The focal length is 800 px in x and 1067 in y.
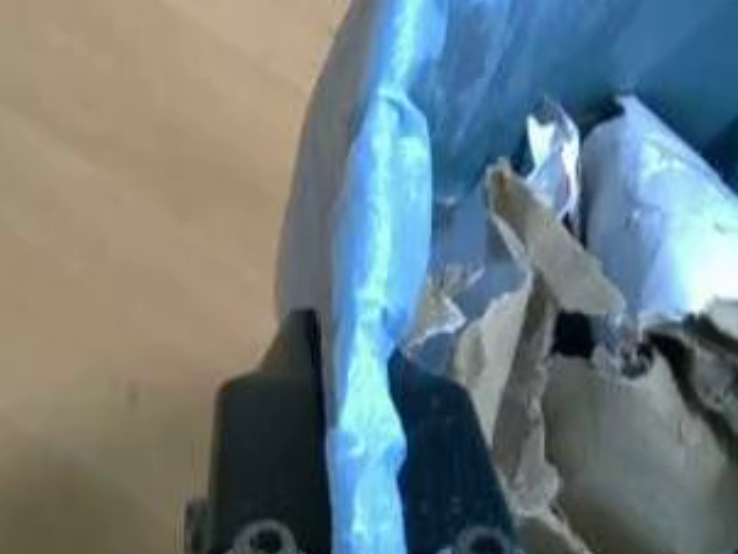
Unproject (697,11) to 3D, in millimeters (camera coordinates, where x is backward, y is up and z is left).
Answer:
(-227, 52, -85)

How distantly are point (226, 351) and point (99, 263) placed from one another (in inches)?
3.40

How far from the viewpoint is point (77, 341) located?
433 millimetres

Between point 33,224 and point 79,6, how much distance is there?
5.85 inches

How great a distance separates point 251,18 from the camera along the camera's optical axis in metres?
0.599

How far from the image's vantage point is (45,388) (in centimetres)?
41.4

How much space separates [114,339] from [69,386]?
34 mm

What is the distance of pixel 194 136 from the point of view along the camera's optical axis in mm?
531

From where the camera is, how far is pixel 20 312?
428mm

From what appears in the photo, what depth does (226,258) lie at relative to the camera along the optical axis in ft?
1.622

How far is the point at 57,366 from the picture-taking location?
0.422 m

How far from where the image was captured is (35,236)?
453mm

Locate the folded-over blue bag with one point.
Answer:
(369, 501)

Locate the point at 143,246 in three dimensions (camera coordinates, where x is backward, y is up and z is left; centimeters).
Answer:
(-47.8, 1.5, 14.0)
